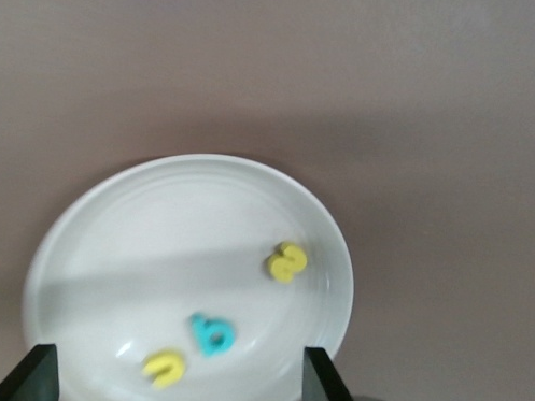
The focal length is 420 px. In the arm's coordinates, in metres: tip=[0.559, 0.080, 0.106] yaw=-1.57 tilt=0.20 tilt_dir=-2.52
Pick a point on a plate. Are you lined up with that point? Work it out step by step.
Plate: pixel (169, 243)
Where the gripper would land: (173, 255)
Offset right in the image ~ -0.002 m
Offset up in the image ~ 0.008 m
Image right, in the arm's axes = (cos(yaw), sin(yaw)) = (cos(-1.57), sin(-1.57)) = (0.001, -1.000)
Image up, in the arm's axes = (-sin(yaw), cos(yaw)) = (1.000, 0.001)
Move = offset right * image right + offset up * image up = -0.002 * (0.001, -1.000) + 0.008 * (1.000, 0.001) = (0.008, 0.002) m
Target = tip + move = (0.559, 0.080) + (0.008, 0.002) = (0.567, 0.082) m
Length of the move = sqrt(0.008**2 + 0.002**2) = 0.008 m
Lined up (within 0.02 m)? 0.008 < 0.02, so yes
